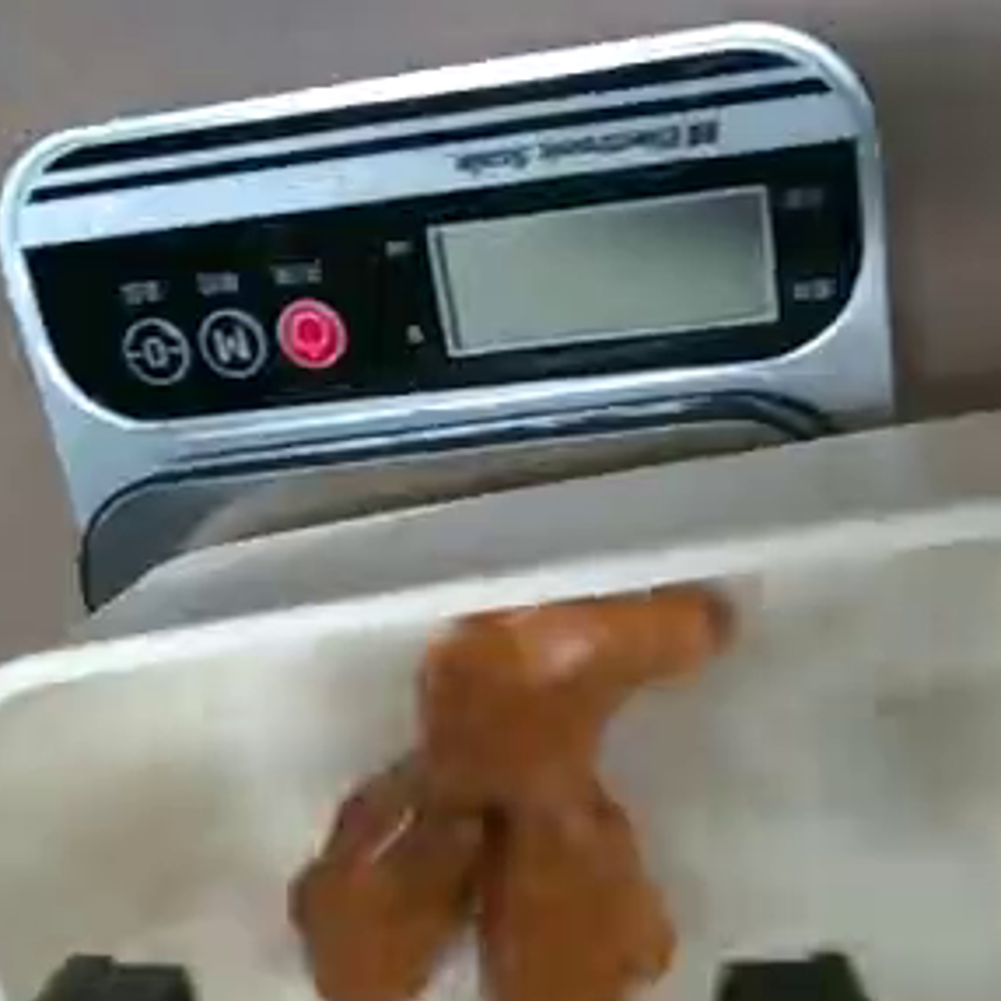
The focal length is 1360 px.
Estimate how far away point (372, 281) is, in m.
0.224
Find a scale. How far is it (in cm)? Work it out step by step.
Location: (341, 302)
Edge pixels: (35, 379), (880, 180)
Size in pixels = √((880 − 35)² + (379 − 180)²) = 868 px
Real size ≈ 14.8 cm
Distance from the camera = focal length × real size ÷ size in pixels = 1360 × 14.8 ÷ 868 = 23.2 cm
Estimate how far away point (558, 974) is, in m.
0.229
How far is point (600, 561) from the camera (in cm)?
16.0
